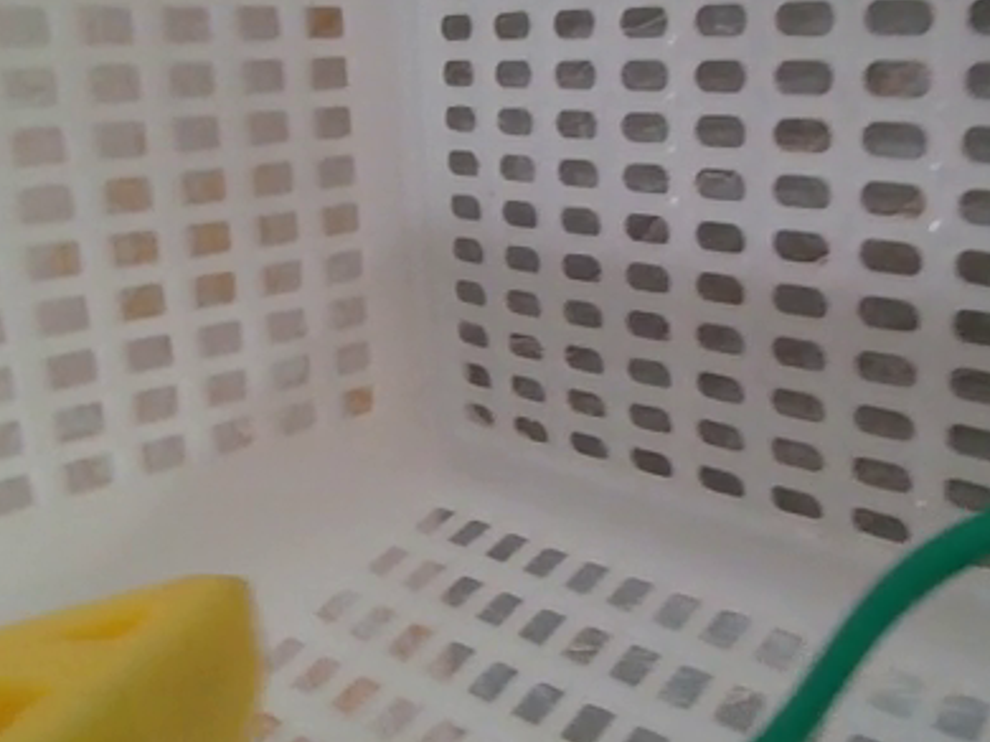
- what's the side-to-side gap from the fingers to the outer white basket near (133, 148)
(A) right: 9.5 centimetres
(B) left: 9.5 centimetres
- B
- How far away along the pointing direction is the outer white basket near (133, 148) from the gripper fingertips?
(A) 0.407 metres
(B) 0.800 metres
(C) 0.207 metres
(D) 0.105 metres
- D
